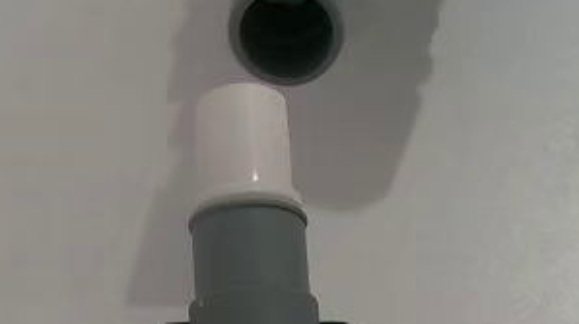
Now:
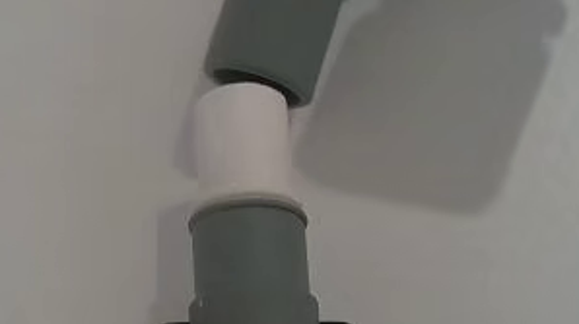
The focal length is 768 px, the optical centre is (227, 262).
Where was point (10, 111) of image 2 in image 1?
out of view
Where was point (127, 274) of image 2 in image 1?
out of view
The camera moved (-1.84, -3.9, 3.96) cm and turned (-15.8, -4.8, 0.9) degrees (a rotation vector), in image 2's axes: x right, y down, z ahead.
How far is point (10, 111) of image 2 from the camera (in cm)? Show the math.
In image 1: out of view, so can't triangulate
Depth ≈ 23.5 cm
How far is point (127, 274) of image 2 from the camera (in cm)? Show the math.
In image 1: out of view, so can't triangulate
Depth ≈ 21.8 cm
